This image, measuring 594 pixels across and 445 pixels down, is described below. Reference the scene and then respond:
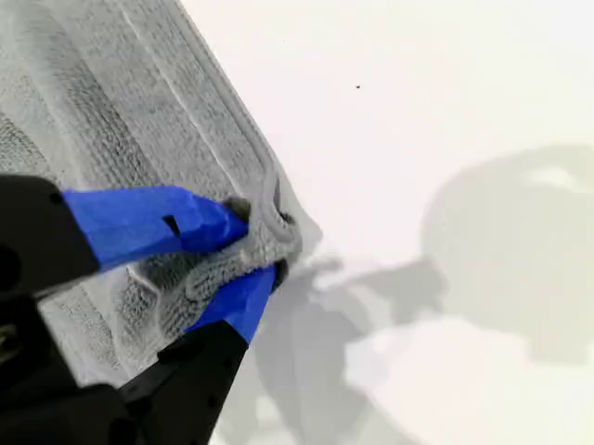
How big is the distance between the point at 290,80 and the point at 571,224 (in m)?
0.093

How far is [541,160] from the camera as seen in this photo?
117 millimetres

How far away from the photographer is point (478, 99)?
11.8 cm

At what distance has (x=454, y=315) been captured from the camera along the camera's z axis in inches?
5.49

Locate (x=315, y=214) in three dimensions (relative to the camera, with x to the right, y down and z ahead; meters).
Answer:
(0.005, -0.002, 0.144)

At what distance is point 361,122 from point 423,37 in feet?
0.095

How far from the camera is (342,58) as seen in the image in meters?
0.126

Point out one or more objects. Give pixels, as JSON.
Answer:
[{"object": "towel", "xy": [94, 110]}]

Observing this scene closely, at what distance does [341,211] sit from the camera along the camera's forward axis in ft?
0.462

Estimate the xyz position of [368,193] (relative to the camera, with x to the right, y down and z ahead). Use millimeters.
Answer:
(22, -9, 136)

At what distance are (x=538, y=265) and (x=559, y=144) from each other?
0.036 m

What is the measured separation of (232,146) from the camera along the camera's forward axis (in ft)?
0.434

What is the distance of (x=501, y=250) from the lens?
0.128 m

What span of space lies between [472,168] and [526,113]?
2.0cm

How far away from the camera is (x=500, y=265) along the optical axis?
0.423ft
